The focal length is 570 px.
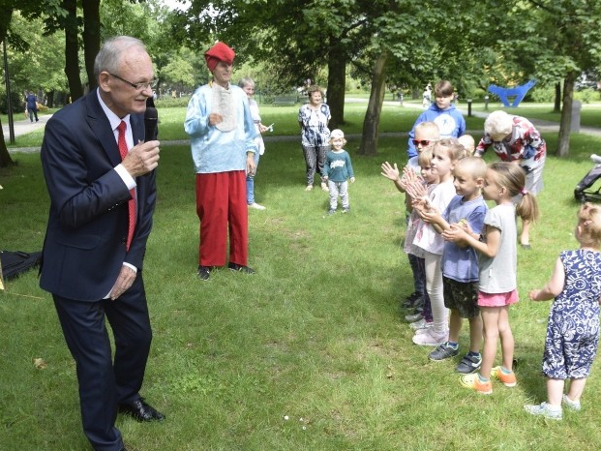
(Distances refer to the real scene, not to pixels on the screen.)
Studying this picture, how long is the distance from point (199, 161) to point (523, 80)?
10.6 m

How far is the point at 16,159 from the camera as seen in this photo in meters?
16.0

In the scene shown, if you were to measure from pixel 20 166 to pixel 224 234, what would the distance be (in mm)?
10271

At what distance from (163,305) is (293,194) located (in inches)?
221

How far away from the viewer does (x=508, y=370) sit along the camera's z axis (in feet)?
13.1

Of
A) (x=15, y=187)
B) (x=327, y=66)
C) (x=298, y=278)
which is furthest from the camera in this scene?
(x=327, y=66)

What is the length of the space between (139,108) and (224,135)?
3.33 meters

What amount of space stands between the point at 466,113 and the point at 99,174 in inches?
1253

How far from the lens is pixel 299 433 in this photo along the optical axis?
11.7 ft

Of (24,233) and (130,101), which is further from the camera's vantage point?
(24,233)

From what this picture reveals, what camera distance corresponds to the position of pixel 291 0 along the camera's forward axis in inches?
552

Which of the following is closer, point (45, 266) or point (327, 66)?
point (45, 266)

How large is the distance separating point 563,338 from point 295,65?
1970 cm

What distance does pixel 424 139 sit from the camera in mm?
5203

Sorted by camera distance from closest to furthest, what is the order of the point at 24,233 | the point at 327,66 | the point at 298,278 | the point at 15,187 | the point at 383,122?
the point at 298,278 < the point at 24,233 < the point at 15,187 < the point at 327,66 < the point at 383,122

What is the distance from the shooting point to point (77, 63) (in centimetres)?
1314

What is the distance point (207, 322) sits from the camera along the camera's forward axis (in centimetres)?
520

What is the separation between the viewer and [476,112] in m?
34.0

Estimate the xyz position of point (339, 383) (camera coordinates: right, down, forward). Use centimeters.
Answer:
(28, 114, 411)

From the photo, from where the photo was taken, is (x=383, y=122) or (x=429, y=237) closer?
(x=429, y=237)

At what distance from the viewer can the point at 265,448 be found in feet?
11.2

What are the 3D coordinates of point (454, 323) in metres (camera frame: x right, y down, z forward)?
(1.19, 0.76, 4.35)

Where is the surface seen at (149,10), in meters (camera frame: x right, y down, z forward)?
(-13.16, -18.80, 50.21)
